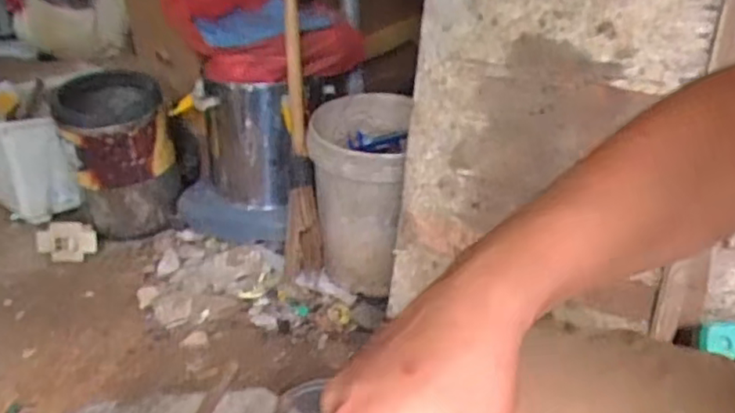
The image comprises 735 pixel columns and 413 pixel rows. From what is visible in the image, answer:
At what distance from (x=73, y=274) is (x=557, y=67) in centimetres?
120.3

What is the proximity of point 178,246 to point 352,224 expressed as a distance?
53.9 cm

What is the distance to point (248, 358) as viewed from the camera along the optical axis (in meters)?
1.14

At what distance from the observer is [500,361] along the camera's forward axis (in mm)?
246

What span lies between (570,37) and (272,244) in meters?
0.86

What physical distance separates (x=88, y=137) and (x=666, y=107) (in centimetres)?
134.1

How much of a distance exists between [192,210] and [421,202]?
2.394 feet

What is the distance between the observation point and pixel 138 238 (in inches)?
63.22

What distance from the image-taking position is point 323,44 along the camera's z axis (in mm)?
1388

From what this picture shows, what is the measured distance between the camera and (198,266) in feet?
4.79

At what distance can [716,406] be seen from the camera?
0.37m

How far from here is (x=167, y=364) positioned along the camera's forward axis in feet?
3.80

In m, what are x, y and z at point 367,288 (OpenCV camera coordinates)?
(0.001, 0.184, 1.370)

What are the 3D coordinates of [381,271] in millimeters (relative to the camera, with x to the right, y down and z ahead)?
(32, 145, 1346)

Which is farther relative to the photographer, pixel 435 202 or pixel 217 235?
pixel 217 235

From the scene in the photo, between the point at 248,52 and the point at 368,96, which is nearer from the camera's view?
the point at 248,52

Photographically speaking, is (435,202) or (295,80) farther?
(295,80)

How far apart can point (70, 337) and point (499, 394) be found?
1.20 metres

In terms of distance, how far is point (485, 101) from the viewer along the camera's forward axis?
0.97 m

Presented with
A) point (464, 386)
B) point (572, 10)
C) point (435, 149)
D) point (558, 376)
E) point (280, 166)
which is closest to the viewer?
point (464, 386)

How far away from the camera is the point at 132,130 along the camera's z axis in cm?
143.9

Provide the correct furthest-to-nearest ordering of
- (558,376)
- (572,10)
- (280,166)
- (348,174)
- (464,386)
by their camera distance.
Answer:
1. (280,166)
2. (348,174)
3. (572,10)
4. (558,376)
5. (464,386)

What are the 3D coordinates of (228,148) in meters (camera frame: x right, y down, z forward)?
(-0.370, -0.157, 1.634)
